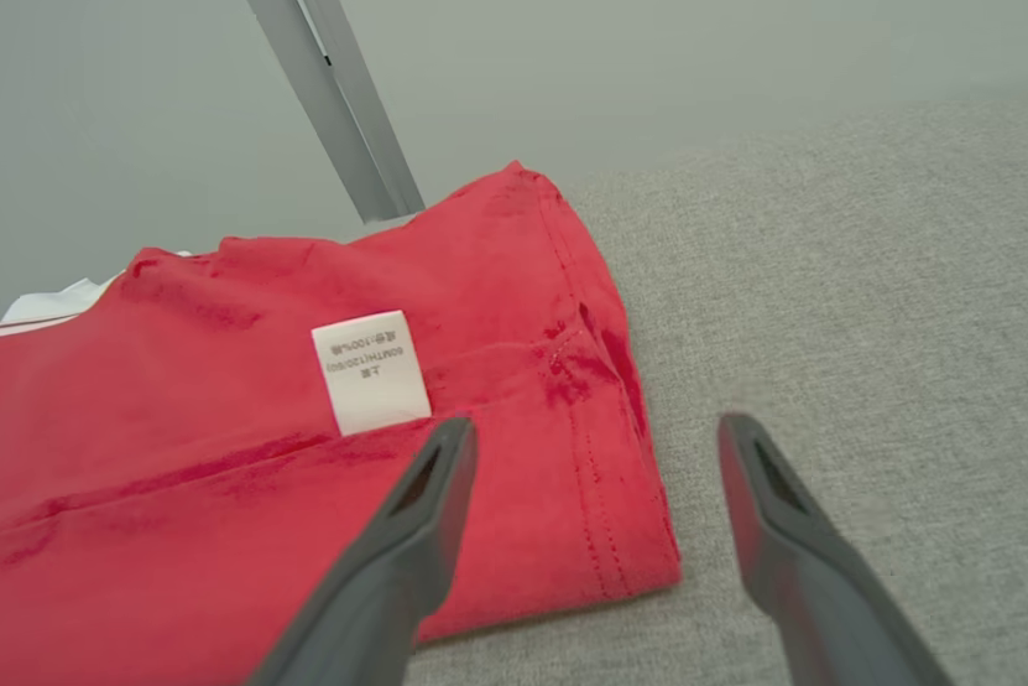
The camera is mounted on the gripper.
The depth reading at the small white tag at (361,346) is 176 mm.
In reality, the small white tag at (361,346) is 27 mm wide.
